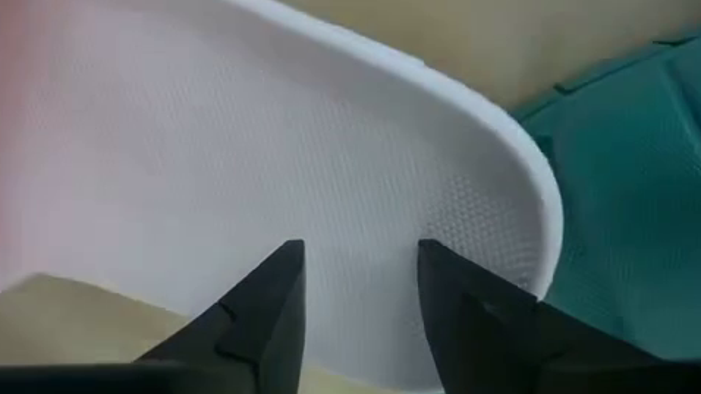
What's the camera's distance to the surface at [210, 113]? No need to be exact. 13 cm
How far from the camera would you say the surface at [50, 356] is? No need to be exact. 17 cm
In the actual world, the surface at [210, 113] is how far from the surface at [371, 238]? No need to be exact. 6 cm
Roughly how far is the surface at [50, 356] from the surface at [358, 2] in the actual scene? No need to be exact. 16 cm
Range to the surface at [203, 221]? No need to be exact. 14 cm
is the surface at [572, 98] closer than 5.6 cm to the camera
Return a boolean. False
